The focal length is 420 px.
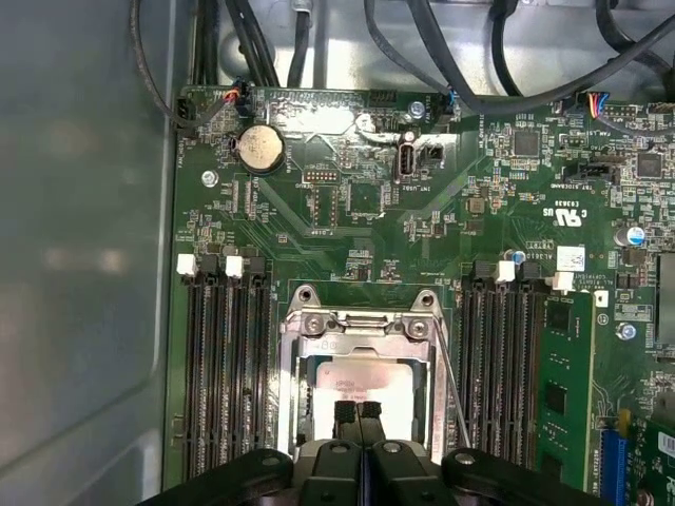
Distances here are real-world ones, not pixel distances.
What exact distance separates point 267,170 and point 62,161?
8.7 centimetres

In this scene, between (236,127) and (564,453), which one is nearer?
(564,453)

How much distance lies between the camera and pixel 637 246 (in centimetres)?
19.2

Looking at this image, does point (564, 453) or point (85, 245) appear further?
point (564, 453)

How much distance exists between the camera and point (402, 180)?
19.2 centimetres

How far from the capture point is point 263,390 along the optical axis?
0.190 meters

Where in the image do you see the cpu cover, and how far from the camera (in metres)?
[359,328], 0.186 metres

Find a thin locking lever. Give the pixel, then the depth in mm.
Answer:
[455,386], 189 mm

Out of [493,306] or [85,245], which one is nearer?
[85,245]

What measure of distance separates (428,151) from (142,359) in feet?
0.500

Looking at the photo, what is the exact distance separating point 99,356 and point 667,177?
251mm

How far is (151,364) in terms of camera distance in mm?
182

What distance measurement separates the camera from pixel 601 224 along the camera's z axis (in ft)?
0.631

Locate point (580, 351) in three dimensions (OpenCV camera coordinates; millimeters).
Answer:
(96, 37, 162)

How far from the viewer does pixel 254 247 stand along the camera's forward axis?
193 millimetres

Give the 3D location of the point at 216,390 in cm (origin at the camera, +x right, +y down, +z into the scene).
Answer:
(-5.4, 6.0, 18.9)

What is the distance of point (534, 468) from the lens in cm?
18.3

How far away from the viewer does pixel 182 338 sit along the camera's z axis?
0.191 metres

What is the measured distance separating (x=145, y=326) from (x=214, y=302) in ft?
0.099
